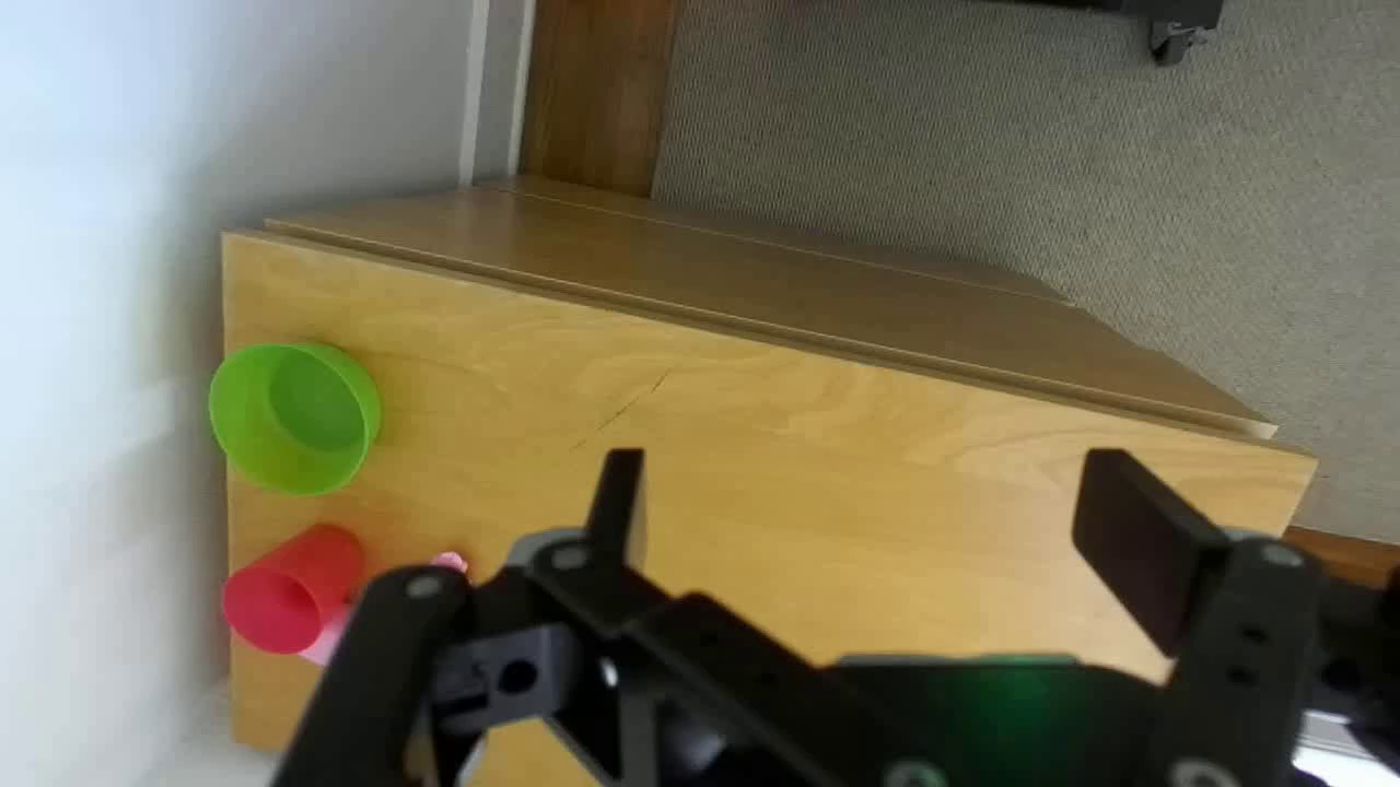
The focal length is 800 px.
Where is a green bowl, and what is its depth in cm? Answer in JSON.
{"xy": [295, 418], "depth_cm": 63.9}
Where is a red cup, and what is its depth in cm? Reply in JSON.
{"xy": [295, 587], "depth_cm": 63.3}
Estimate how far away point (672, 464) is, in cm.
61.5
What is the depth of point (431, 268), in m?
0.61
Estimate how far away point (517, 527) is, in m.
0.65
